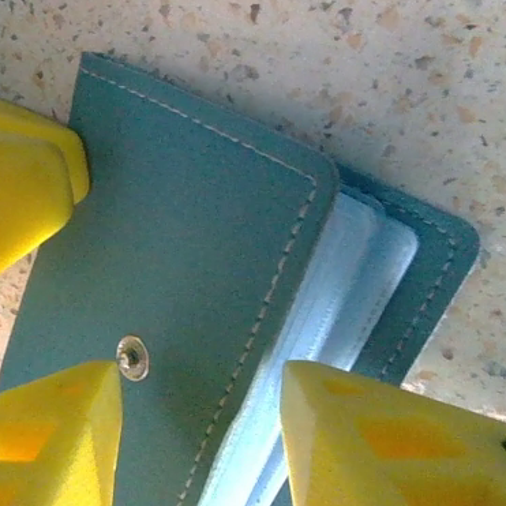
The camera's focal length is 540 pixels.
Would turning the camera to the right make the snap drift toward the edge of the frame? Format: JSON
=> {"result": "yes"}
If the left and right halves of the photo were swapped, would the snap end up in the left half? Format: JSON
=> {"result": "no"}
